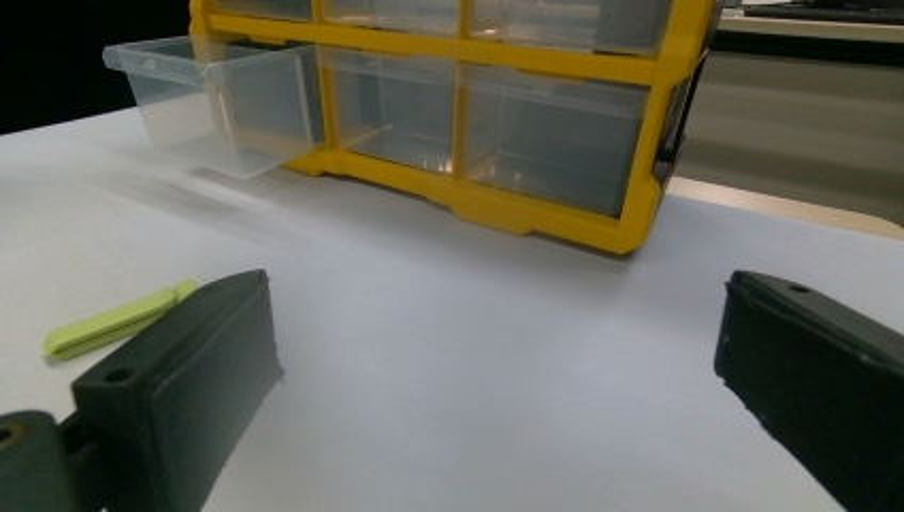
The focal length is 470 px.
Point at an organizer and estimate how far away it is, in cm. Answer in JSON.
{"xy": [555, 210], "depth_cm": 30.0}
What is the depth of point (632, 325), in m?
0.24
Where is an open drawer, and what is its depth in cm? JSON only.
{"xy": [214, 101], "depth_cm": 29.8}
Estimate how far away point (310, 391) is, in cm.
19.9
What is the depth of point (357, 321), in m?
0.24
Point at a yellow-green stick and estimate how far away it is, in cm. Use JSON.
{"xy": [118, 321], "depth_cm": 21.8}
